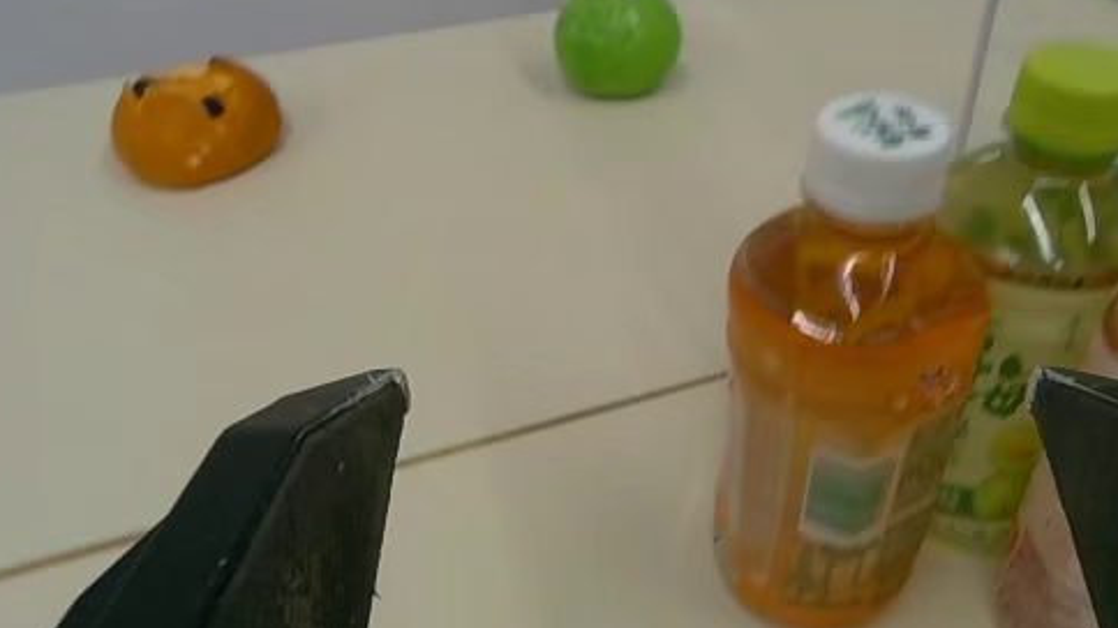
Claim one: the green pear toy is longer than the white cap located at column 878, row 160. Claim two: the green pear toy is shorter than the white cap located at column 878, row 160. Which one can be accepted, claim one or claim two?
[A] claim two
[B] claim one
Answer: B
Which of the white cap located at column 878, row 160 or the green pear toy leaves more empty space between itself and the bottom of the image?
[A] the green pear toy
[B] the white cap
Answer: A
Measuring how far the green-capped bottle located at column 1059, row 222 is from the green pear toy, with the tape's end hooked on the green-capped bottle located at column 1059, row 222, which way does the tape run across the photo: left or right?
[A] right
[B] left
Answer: B
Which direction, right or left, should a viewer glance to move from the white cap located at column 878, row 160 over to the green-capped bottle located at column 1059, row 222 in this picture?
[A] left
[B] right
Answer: B
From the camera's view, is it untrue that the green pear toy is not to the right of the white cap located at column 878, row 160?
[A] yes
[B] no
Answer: B
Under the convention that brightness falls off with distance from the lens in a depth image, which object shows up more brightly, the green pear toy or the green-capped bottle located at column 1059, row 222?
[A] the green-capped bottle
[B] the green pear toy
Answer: A
